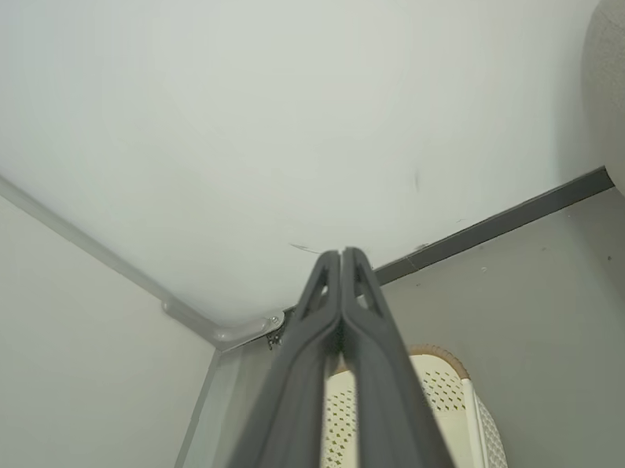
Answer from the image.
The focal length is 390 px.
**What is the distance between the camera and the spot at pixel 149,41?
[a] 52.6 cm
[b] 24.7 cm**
a

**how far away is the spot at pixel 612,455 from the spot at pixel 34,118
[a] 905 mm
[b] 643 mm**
a

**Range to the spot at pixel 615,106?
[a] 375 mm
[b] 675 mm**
a

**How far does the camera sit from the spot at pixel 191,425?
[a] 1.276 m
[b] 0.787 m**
b

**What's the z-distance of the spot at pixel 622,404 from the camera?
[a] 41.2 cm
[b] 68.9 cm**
a

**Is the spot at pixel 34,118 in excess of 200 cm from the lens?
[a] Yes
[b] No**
b

